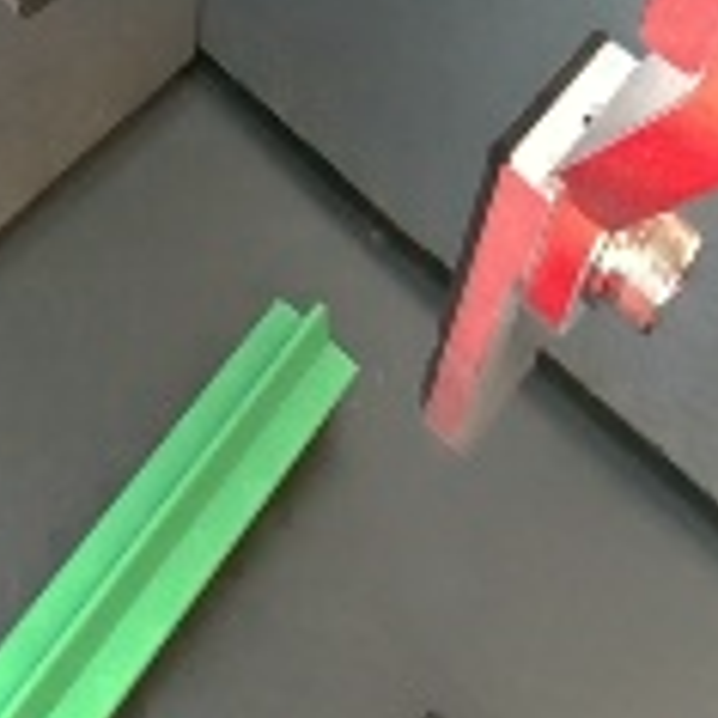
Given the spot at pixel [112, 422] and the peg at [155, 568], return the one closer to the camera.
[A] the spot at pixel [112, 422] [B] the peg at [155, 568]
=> B
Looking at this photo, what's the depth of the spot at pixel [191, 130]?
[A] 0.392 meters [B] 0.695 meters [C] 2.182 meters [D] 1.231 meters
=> A
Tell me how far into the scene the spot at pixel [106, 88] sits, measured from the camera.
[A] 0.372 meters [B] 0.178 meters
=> A
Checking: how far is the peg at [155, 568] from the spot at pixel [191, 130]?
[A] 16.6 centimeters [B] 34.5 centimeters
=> A
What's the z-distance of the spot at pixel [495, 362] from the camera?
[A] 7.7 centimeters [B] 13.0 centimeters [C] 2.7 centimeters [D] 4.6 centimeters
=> B
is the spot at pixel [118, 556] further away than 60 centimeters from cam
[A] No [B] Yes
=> A
